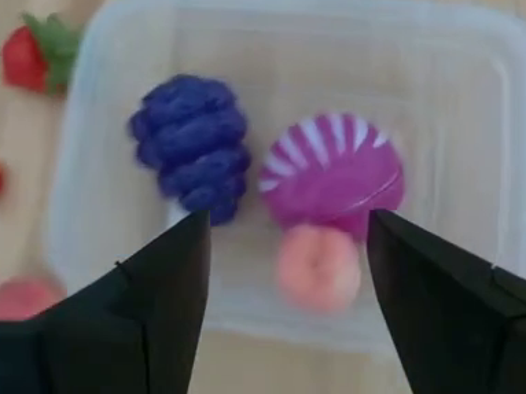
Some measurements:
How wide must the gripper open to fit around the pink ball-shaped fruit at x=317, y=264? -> Approx. 28 millimetres.
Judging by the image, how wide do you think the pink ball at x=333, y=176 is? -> Approx. 52 millimetres.
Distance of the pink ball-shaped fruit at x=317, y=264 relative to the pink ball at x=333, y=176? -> Approx. 31 millimetres.
